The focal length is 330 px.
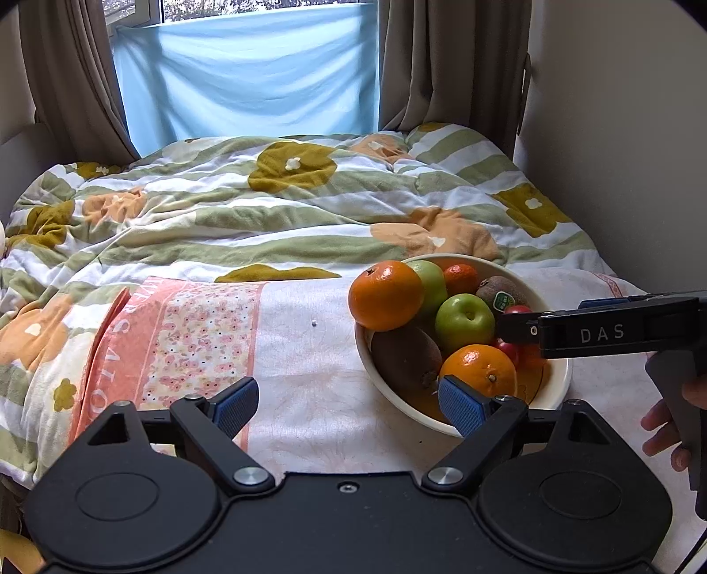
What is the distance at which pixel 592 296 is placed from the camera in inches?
13.48

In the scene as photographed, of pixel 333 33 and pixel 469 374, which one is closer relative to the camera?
pixel 469 374

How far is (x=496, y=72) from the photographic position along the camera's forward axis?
0.98m

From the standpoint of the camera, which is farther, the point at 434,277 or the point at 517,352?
the point at 434,277

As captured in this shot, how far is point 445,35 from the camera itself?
32.06 inches

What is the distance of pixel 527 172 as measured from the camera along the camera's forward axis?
1.17 metres

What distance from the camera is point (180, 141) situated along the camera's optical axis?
41.29 inches

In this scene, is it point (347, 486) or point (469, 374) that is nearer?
point (347, 486)

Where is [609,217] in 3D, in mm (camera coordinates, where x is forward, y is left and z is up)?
(773, -826, 282)

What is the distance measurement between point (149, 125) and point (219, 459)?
5.431ft

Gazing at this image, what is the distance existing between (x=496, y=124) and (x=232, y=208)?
45.19 inches

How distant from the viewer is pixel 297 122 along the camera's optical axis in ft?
4.18

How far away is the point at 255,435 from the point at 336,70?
1.43 metres

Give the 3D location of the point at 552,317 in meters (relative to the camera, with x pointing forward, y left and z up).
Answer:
(0.146, -0.105, -0.006)

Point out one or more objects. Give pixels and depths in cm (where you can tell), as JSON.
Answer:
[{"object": "pink floral towel", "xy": [177, 336], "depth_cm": 29.9}, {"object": "bowl", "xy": [561, 380], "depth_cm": 22.9}, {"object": "rumpled striped flowered quilt", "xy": [287, 212], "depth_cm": 75.1}, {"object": "wall", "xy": [619, 133]}]

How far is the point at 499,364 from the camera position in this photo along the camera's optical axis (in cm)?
21.2

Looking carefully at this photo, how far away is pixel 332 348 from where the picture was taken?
0.29 metres

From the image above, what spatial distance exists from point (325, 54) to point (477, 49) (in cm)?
62.5
